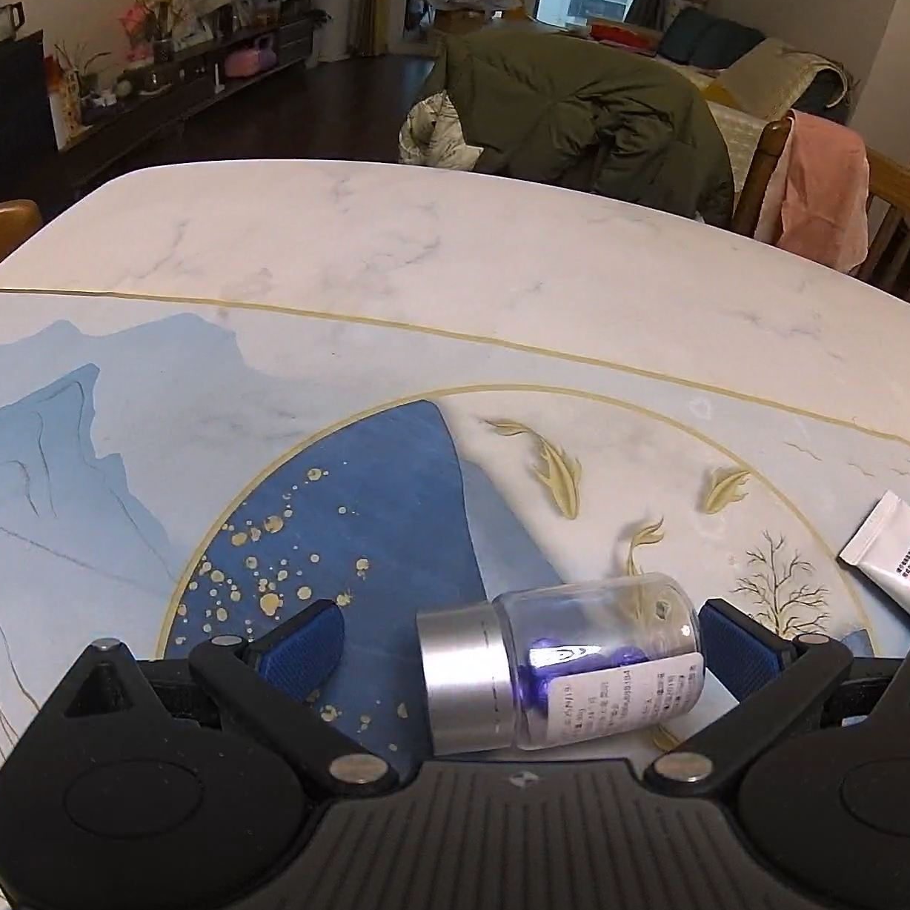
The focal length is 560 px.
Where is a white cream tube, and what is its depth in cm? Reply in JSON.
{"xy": [896, 548], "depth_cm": 19.2}
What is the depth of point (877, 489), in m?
0.231
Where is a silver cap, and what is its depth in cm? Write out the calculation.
Location: (463, 656)
Endpoints: (425, 684), (509, 673)
Span in the image = sqrt((509 - 425)^2 + (684 - 673)^2) = 85 px
Physical span ≈ 1.9 cm
Distance from the camera = focal length * physical span / span in the image = 560 * 1.9 / 85 = 12.5 cm
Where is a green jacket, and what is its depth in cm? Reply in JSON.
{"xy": [558, 110], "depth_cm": 85.7}
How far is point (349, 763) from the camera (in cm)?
6.1
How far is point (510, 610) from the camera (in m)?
0.132
